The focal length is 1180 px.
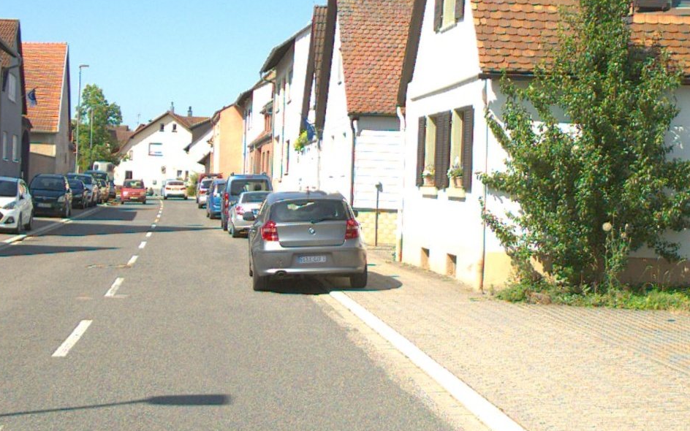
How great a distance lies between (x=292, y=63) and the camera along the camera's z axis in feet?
163

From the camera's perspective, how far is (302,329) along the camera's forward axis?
12351 millimetres

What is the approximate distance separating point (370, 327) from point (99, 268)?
9670 millimetres

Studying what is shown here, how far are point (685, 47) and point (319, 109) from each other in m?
21.3

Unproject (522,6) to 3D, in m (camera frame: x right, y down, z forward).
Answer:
(2.76, -3.08, 18.17)

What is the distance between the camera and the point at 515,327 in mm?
12400

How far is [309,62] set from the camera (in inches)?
1710

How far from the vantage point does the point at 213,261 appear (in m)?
22.9

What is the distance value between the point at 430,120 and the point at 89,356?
12994 millimetres

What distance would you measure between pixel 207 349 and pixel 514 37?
28.9 ft

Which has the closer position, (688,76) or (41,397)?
(41,397)

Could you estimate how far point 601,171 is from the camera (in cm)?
1639

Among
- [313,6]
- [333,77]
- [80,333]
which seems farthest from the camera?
[313,6]

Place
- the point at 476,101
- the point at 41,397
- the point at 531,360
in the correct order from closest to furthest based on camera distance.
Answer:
the point at 41,397
the point at 531,360
the point at 476,101

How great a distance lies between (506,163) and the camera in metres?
17.6

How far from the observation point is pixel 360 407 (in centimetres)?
802

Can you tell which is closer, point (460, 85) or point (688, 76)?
point (688, 76)

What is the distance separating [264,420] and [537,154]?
974 centimetres

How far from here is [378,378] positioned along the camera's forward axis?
9.22 m

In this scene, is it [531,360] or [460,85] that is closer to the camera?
[531,360]

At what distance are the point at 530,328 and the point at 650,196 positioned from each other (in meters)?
4.88

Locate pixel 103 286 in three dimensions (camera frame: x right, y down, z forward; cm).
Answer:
(-354, 99, 1736)

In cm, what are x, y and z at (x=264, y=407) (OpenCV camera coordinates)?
(-54, 124, 803)
